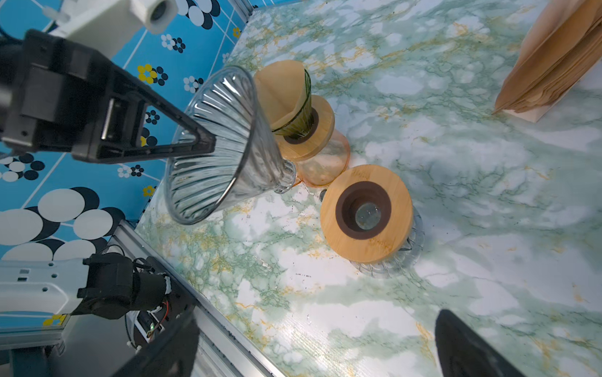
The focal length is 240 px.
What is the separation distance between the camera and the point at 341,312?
33.2cm

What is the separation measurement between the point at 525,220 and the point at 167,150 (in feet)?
1.227

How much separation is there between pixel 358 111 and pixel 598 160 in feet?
1.016

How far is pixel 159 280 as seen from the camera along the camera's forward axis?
49.4 centimetres

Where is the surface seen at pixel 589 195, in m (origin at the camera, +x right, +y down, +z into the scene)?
(0.310, 0.007, 0.239)

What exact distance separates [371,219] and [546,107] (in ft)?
0.804

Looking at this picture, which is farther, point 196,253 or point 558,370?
point 196,253

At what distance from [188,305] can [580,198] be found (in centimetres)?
59.0

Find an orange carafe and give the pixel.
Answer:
[324,162]

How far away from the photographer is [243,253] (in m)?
0.456

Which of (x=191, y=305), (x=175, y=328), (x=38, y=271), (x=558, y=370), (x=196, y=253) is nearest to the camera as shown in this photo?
(x=175, y=328)

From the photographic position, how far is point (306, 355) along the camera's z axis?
33.7 centimetres

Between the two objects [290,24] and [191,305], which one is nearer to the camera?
[191,305]

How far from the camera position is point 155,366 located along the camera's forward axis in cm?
7.3

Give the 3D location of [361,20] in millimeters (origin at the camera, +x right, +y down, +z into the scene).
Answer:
(133, -341, 512)

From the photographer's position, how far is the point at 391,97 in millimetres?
408

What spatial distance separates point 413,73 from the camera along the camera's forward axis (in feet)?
1.320

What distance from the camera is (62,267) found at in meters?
0.388
